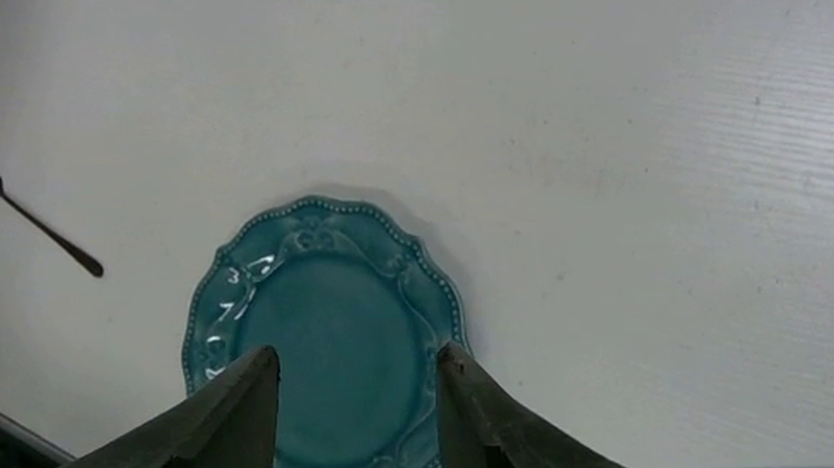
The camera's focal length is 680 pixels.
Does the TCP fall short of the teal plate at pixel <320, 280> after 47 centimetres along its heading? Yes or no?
No
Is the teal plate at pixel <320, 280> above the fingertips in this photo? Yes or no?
Yes
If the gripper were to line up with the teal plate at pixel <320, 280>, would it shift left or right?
Left
